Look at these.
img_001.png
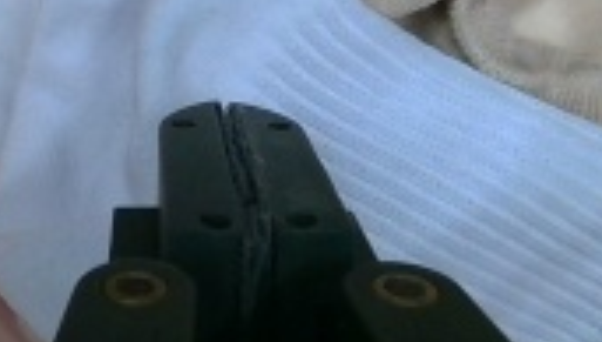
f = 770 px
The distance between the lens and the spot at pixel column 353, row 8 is 12.3 centimetres.
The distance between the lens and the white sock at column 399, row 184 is 11.5 centimetres.
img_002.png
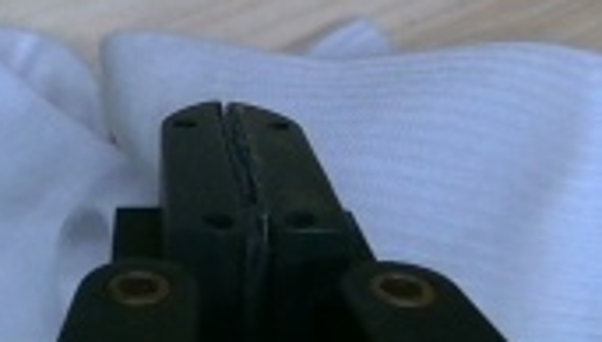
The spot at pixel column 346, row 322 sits 7.6 centimetres from the camera.
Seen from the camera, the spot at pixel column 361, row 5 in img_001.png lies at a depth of 12.4 centimetres.
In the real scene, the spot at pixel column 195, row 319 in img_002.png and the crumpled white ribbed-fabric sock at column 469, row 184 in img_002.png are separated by 11.1 centimetres, point to point.
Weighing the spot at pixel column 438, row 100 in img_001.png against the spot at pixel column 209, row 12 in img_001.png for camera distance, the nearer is the spot at pixel column 209, row 12 in img_001.png.
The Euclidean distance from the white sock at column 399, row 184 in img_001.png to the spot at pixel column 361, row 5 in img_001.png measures 3.0 centimetres.
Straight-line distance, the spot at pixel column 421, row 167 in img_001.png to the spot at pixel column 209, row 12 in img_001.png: 4.3 centimetres.
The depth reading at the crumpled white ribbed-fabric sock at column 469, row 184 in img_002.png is 17.1 centimetres.
